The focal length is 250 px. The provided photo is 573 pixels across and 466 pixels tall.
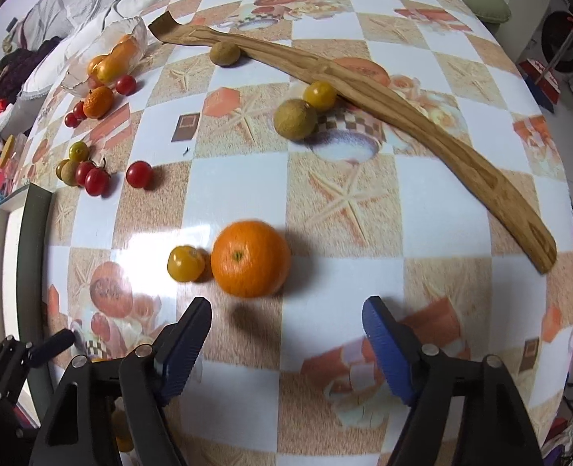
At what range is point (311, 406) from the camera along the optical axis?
0.114 metres

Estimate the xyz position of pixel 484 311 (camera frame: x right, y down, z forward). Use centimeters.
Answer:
(12.2, 4.8, 10.9)

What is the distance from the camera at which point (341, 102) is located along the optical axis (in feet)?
0.490

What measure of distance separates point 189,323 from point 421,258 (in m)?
0.122

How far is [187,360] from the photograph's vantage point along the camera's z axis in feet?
0.265

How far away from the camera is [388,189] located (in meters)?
0.133

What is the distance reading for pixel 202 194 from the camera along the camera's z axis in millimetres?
148

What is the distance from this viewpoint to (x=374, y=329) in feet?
0.324

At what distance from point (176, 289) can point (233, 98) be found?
0.462ft

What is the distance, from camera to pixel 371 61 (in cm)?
15.5

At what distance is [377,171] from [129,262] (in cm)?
17.4

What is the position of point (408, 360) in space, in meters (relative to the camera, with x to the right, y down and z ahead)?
(0.040, 0.042, 0.066)

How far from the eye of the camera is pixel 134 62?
186 millimetres

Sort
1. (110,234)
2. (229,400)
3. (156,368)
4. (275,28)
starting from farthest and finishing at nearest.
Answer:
(275,28)
(110,234)
(229,400)
(156,368)

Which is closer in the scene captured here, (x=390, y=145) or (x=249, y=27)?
(x=390, y=145)

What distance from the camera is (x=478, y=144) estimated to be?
0.427 ft

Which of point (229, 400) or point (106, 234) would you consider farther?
point (106, 234)

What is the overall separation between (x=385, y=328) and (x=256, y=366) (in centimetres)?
7.7

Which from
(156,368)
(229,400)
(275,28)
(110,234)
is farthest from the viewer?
(275,28)

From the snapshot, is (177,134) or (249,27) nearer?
(177,134)

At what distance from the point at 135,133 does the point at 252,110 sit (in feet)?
0.354

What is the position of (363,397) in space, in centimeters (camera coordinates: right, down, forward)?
(4.4, 9.3, 11.1)

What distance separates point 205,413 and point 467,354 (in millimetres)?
168
